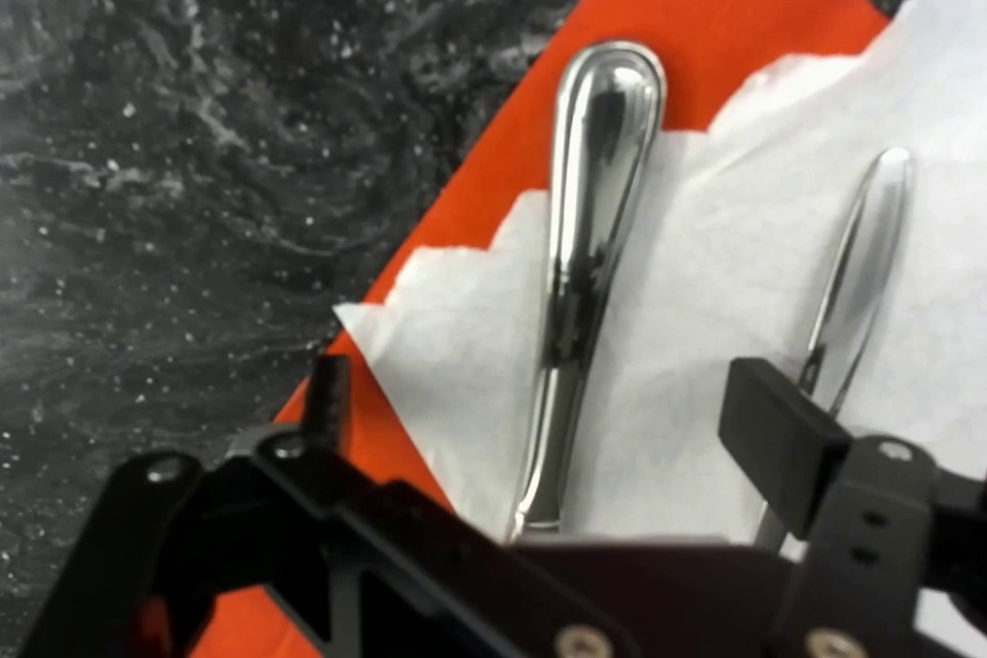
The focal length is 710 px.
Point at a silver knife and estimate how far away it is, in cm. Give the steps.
Position in the image: (849, 305)
Opposite edges: (831, 270), (885, 287)
Apparent size = √((885 - 831)² + (287 - 270)²) = 57 px
Real size ≈ 1.2 cm
Distance from the camera = focal length · real size / apparent size = 710 · 1.2 / 57 = 14.9 cm
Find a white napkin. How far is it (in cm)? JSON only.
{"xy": [749, 186], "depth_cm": 15.1}
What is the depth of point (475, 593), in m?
0.077
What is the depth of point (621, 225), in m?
0.151
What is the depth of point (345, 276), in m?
0.159
